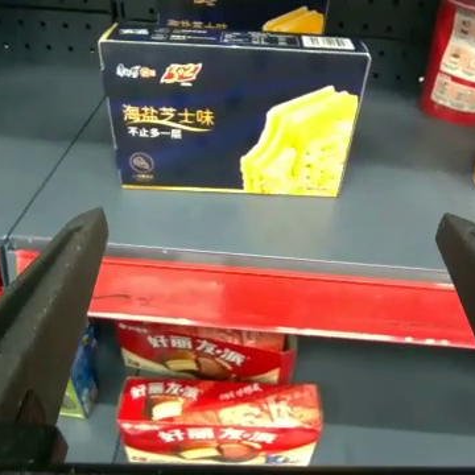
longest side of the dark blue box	156 millimeters
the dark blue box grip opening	104 millimeters
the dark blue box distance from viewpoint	270 millimeters
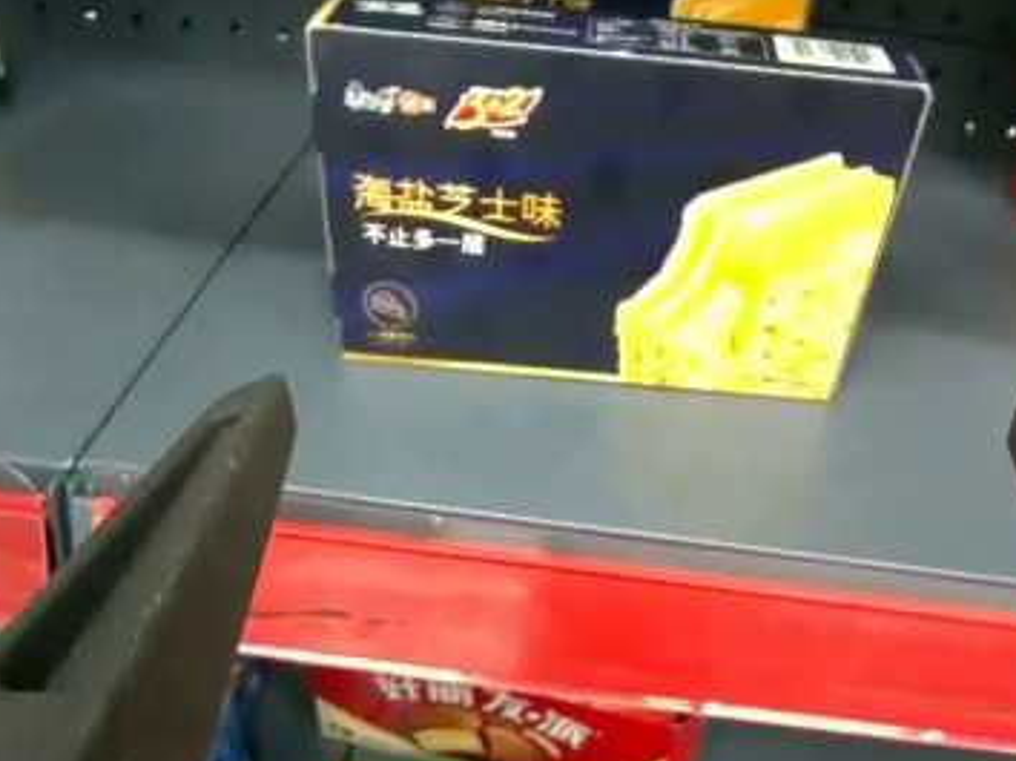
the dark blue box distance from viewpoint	253 millimeters
